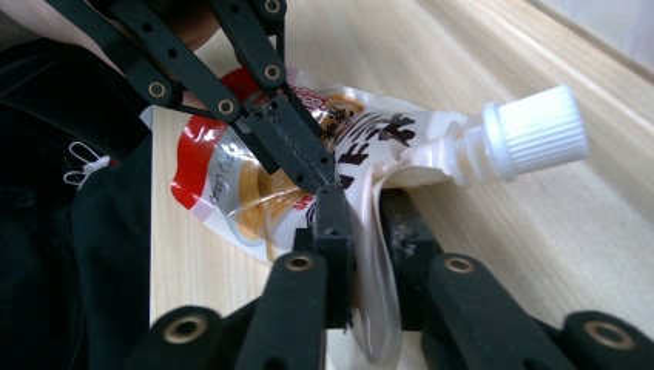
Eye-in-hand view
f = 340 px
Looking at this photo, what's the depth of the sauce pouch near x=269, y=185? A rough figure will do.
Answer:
About 14 cm
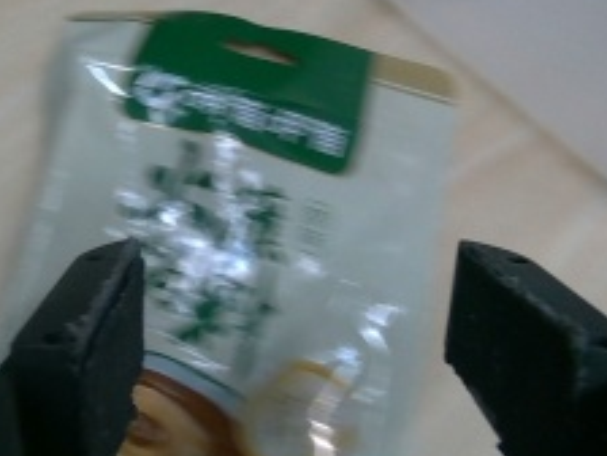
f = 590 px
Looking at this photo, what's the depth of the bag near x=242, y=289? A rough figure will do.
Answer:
About 16 cm
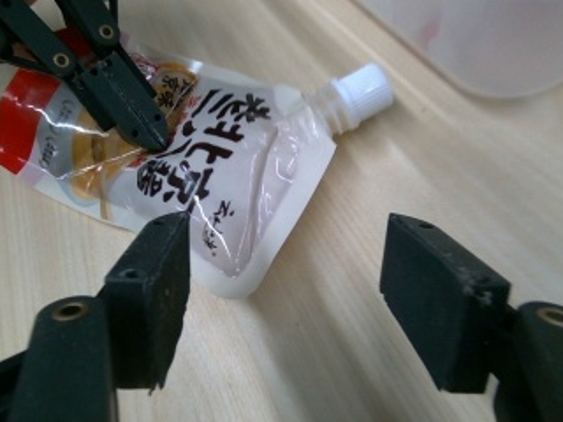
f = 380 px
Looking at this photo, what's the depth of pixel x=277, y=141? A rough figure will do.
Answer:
About 14 cm
